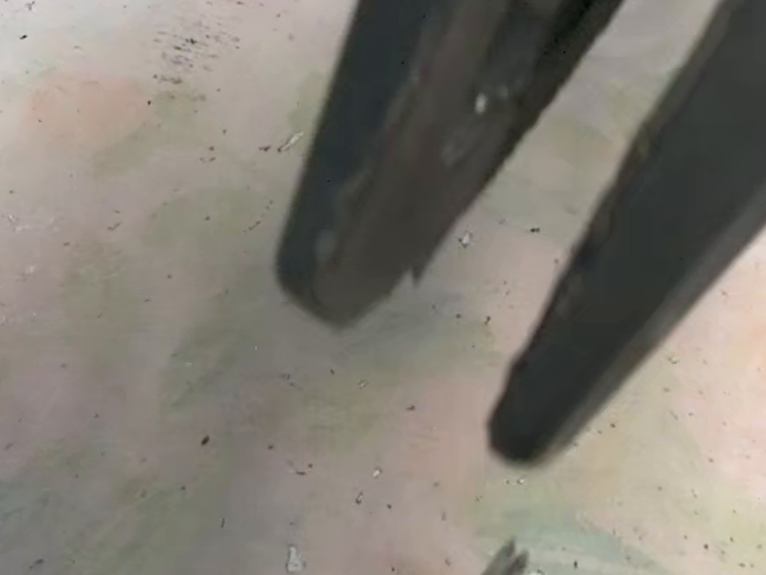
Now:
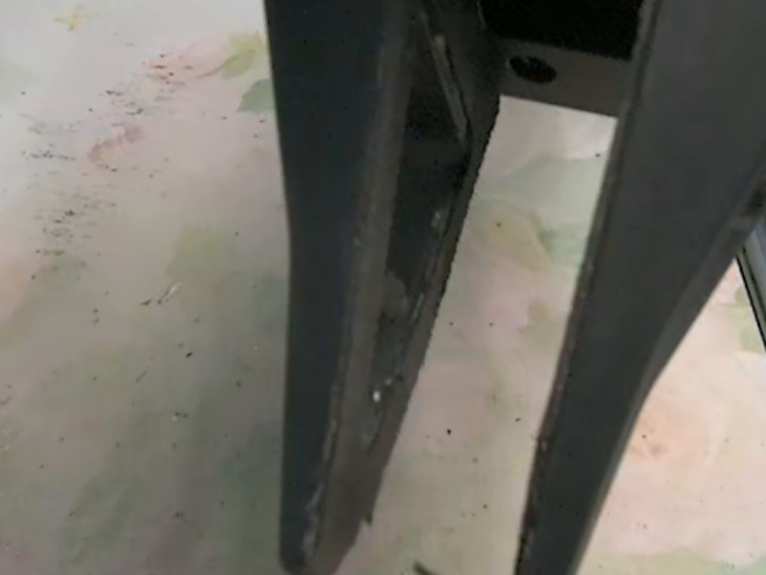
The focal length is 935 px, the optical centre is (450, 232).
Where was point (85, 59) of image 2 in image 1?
out of view
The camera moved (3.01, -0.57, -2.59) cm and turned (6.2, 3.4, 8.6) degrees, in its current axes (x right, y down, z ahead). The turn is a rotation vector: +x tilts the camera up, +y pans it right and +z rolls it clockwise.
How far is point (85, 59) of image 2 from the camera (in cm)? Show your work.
In image 1: out of view, so can't triangulate
Estimated depth ≈ 49.4 cm
